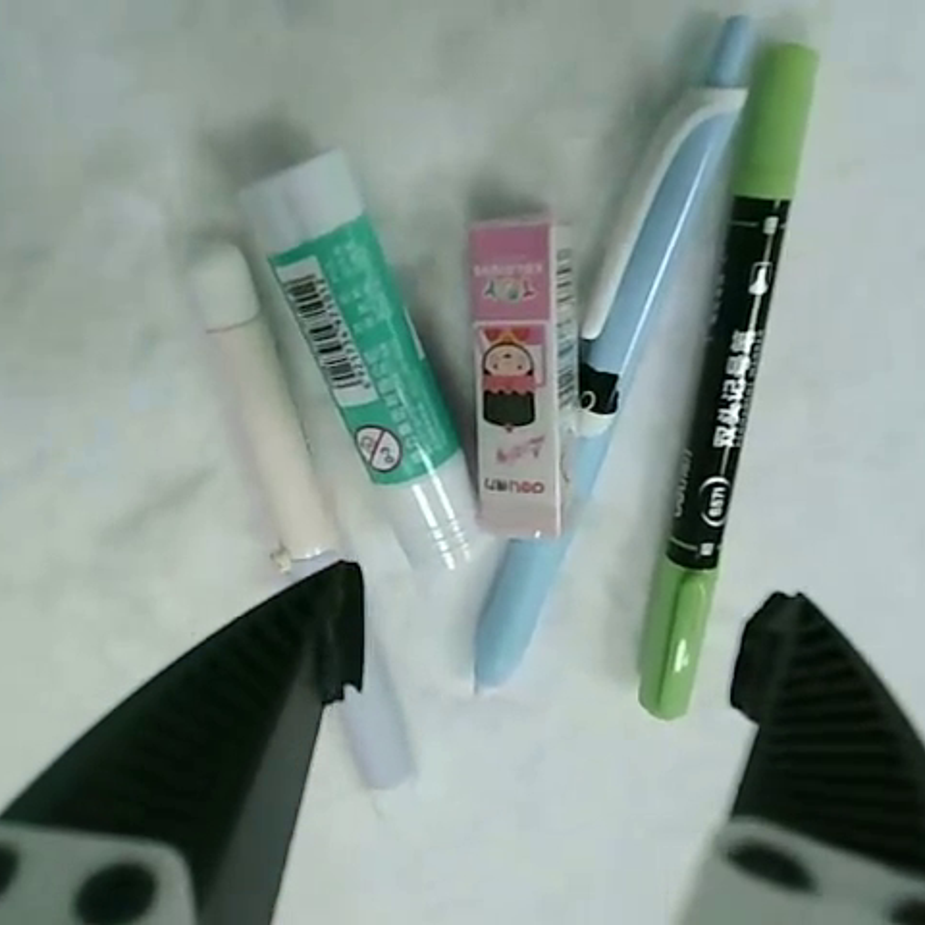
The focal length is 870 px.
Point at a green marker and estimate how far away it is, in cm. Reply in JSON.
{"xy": [773, 120], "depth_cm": 15.3}
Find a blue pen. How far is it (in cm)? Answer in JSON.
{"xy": [692, 135], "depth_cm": 15.2}
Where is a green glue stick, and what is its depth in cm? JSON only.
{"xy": [317, 236], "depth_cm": 14.3}
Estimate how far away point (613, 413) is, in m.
0.171
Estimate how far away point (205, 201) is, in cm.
16.1
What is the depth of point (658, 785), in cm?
21.7
